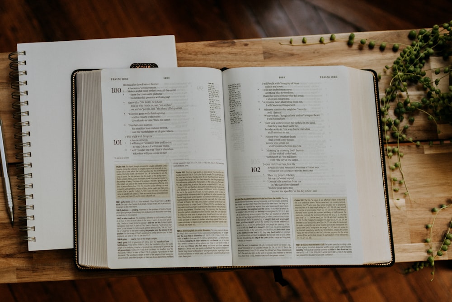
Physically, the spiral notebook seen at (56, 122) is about 249 mm in length.
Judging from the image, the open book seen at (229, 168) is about 358 mm long.
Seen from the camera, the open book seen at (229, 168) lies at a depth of 594 mm.
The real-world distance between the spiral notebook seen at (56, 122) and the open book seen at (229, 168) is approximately 214 mm.
